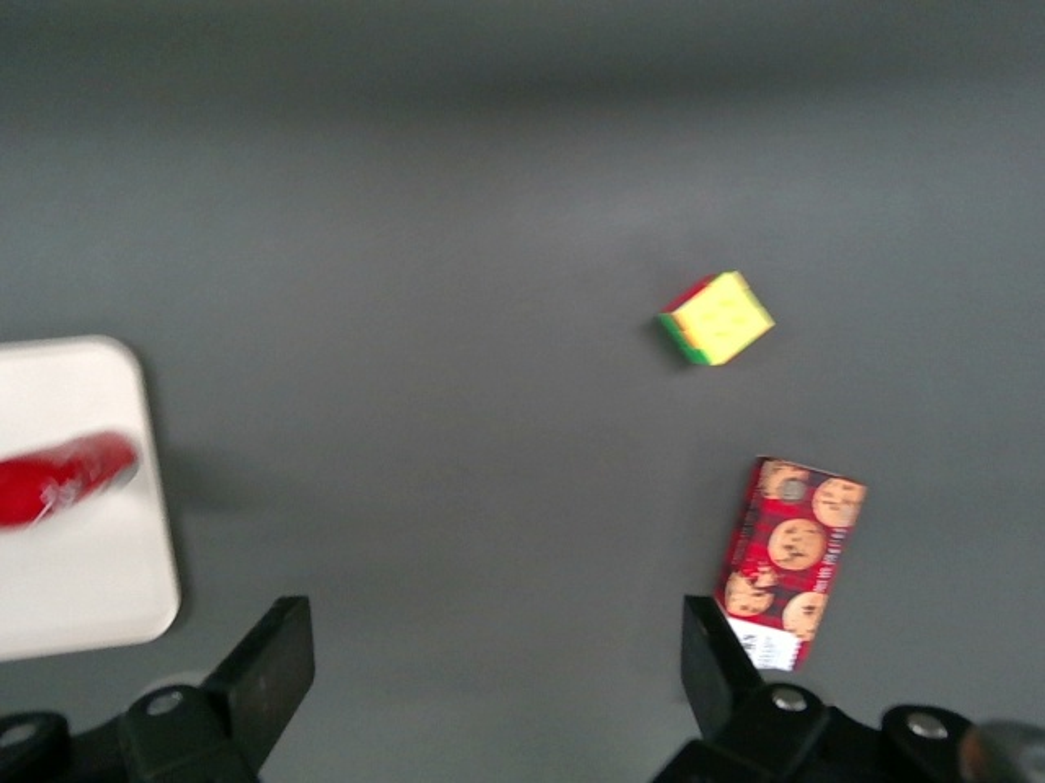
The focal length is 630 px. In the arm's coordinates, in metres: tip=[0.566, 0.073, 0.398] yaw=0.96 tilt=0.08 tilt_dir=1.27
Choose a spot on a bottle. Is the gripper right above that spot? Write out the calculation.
Bottle: at (64, 480)
Going straight down, the gripper lands at: (488, 404)
Error right in the image ~ -0.309 m
Error up in the image ~ -0.035 m
Image right, in the arm's axes = (cos(yaw), sin(yaw)) = (cos(0.96), sin(0.96)) = (0.574, 0.819)
Image up, in the arm's axes = (-sin(yaw), cos(yaw)) = (-0.819, 0.574)
Move = error right * image right + error up * image up = -0.309 * (0.574, 0.819) + (-0.035) * (-0.819, 0.574) = (-0.149, -0.273) m
Goal = tip + move = (0.566, 0.073) + (-0.149, -0.273) = (0.417, -0.200) m
Distance to move = sqrt((-0.149)**2 + (-0.273)**2) = 0.311 m
Lined up (within 0.02 m)? 0.311 >= 0.02, so no
